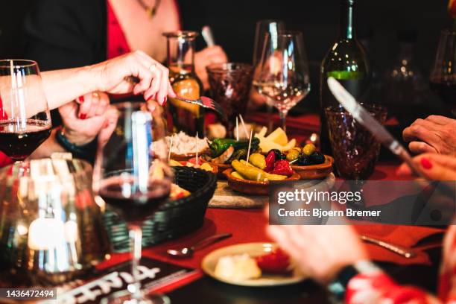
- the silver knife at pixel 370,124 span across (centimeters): 2
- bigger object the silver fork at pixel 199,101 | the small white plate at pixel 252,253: silver fork
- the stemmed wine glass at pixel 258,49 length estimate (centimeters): 23
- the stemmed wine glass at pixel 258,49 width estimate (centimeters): 8
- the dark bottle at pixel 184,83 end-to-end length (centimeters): 21
